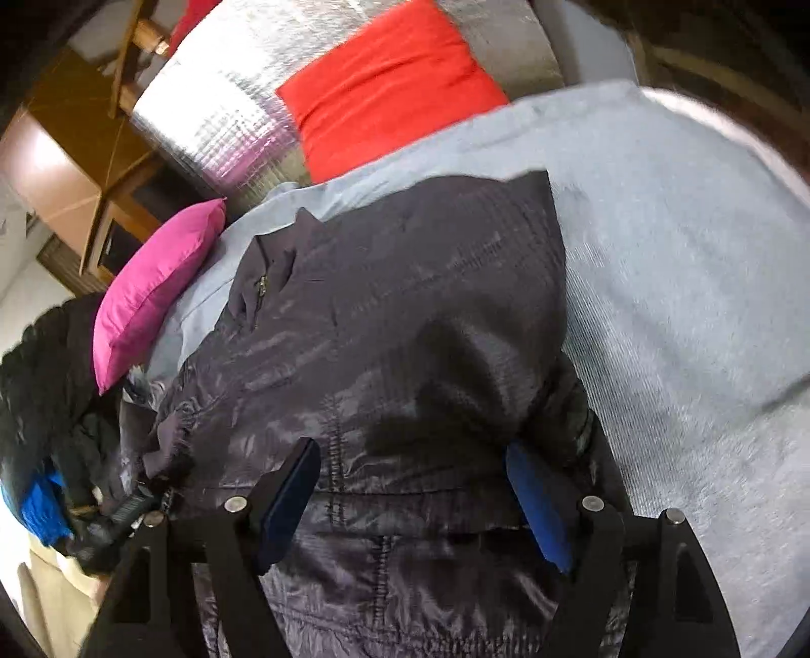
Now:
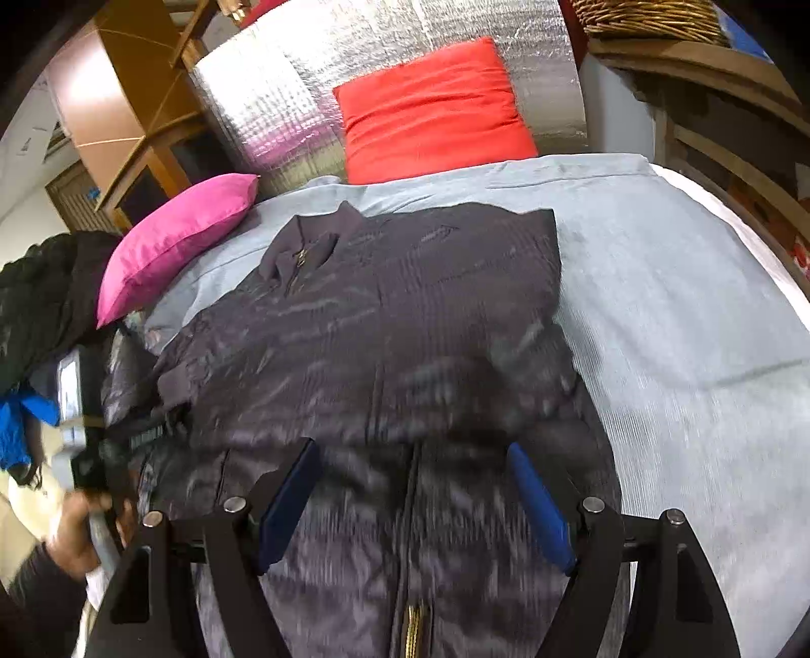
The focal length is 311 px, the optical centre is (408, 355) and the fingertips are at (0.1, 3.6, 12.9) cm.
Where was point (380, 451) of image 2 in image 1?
[348, 544]
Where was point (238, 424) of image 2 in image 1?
[222, 486]
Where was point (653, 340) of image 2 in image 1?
[692, 328]
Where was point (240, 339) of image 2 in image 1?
[217, 386]
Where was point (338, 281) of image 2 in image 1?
[296, 307]
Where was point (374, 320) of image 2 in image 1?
[332, 353]
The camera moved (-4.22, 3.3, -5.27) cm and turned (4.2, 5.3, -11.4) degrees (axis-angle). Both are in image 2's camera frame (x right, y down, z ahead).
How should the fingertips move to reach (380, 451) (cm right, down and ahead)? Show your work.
In image 1: (348, 544)
Lens distortion: too large to triangulate
Estimated depth ≈ 16.7 cm
Right of the camera ≈ -1.5 cm
Down from the camera ≈ 5.4 cm
Offset = (right, down, depth) - fingertips = (-1.5, 5.4, 16.7) - (0.1, 3.6, 12.9) = (-1.6, 1.8, 3.8) cm
Would the fingertips close on that exact spot? no
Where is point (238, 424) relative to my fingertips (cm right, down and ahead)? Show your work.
In image 1: (222, 486)
Lens distortion: too large to triangulate
Estimated depth ≈ 21.5 cm
Right of the camera ≈ -13.4 cm
Down from the camera ≈ 5.5 cm
Offset = (right, down, depth) - fingertips = (-13.4, 5.5, 21.5) - (0.1, 3.6, 12.9) = (-13.5, 1.9, 8.6) cm
Would the fingertips close on that exact spot? no
